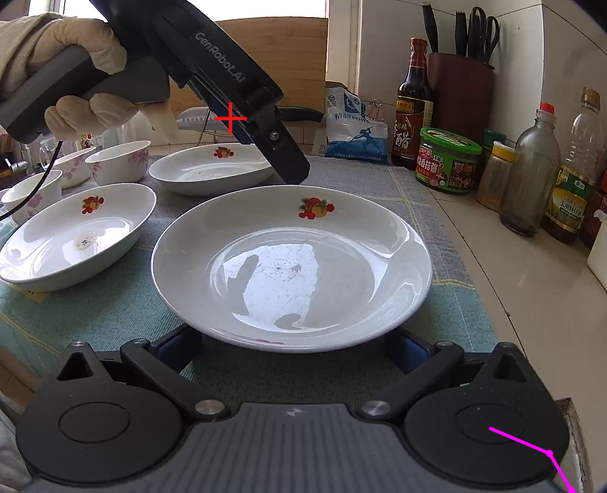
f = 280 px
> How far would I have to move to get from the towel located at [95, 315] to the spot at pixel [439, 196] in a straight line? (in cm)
I'd say 41.8 centimetres.
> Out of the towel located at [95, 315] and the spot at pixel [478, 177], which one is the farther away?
It would be the spot at pixel [478, 177].
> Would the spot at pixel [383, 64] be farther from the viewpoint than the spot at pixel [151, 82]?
yes
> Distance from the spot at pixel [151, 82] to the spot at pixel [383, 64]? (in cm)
Approximately 51.1 centimetres.
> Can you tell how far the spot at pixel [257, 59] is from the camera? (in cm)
45.3 centimetres from the camera.
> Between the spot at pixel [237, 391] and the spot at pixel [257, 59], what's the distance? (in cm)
About 56.8 centimetres.
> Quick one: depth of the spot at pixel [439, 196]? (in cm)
35.8 centimetres from the camera.
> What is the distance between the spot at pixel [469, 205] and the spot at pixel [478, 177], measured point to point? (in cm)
Straight line: 8.3 centimetres.
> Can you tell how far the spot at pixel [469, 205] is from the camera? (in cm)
Estimated at 34.0 centimetres.
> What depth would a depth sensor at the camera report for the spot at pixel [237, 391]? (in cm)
I'd estimate 12.4 centimetres.
